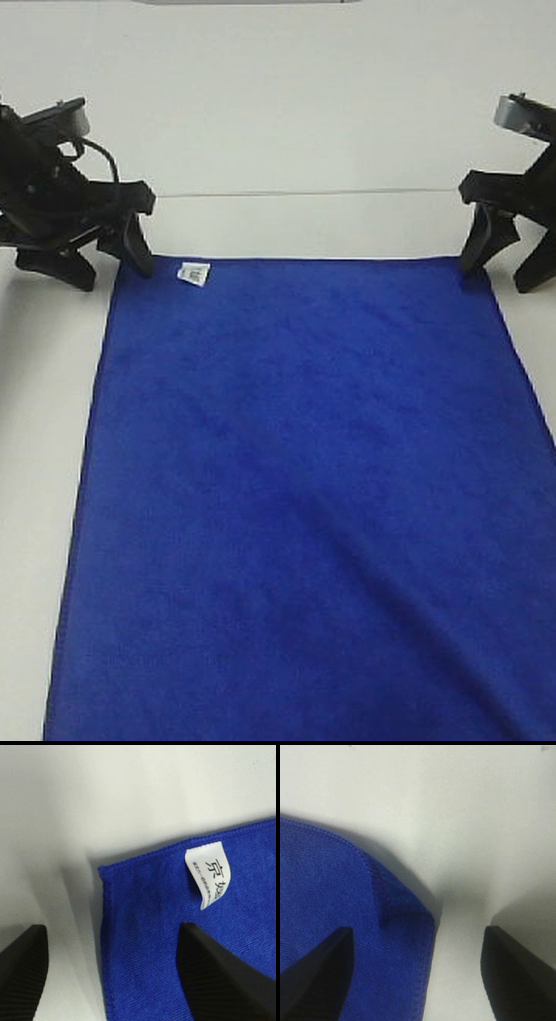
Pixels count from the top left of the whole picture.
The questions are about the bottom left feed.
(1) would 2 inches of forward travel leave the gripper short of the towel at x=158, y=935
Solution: no
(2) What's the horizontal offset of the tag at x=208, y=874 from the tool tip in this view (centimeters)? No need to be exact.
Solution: My estimate is 5 centimeters right.
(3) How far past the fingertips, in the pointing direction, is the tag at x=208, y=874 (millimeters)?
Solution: 37 millimeters forward.
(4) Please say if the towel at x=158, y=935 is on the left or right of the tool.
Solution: Confirmed: right.
